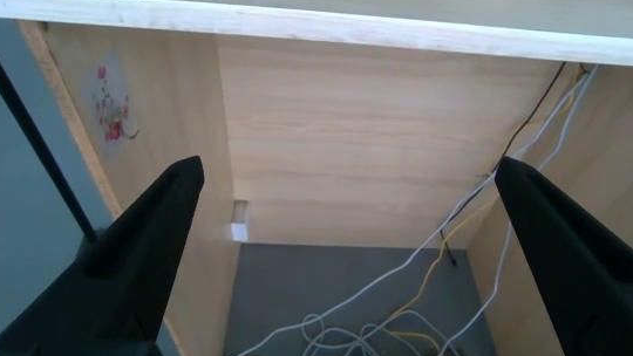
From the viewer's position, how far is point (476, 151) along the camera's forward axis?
0.95m

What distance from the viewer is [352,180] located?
102.3 centimetres

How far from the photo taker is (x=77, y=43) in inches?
11.82

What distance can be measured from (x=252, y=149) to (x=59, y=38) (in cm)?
65.3

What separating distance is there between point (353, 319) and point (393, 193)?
37.0 centimetres

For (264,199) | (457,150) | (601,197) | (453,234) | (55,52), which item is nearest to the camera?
(55,52)

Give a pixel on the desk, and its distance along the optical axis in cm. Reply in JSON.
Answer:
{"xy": [300, 13], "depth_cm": 23.5}

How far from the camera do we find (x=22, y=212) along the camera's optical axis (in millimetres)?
1220

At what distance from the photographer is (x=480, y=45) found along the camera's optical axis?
24.8cm

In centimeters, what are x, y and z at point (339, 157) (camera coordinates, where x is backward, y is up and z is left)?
(-95.8, 4.7, -5.8)

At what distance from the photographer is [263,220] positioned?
3.725ft

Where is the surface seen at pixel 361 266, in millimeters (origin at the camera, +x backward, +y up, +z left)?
(-1179, -276, -140)

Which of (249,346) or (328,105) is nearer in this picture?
(328,105)

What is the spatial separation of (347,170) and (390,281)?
15.58 inches

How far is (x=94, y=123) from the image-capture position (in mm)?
335

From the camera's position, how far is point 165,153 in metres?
0.51

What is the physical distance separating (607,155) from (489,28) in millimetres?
654

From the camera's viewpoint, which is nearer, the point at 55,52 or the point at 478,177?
the point at 55,52
